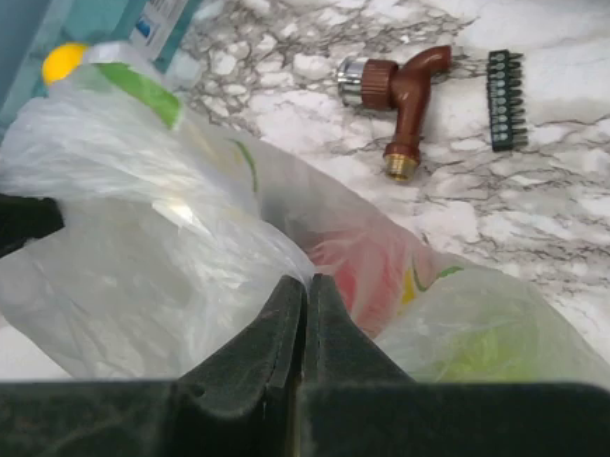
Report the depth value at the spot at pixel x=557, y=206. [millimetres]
In camera coordinates, the spot at pixel x=557, y=206 has a depth of 351 mm.
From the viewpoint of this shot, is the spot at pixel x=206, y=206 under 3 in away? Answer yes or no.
No
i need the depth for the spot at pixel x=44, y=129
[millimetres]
The depth of the spot at pixel x=44, y=129 is 176 mm.
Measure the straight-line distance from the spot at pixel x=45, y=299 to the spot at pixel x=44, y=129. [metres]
The Euclidean distance from the spot at pixel x=45, y=299 to the spot at pixel x=44, y=129 measures 0.070 m.
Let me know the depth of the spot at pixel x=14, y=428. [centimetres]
The spot at pixel x=14, y=428 appears at a camera distance of 3.4 cm.
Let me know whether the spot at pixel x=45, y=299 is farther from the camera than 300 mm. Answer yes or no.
No
